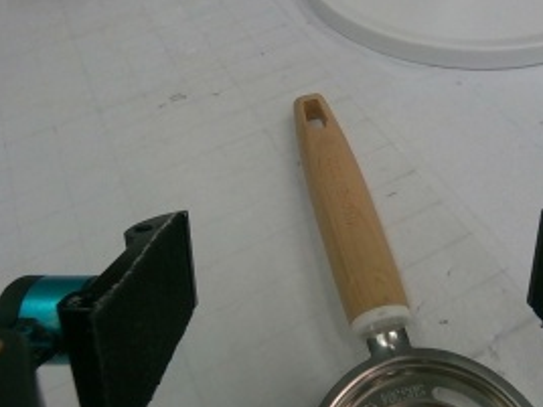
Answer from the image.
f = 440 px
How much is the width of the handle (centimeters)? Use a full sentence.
To fit around the handle, the fingers should spread 2.2 centimetres.
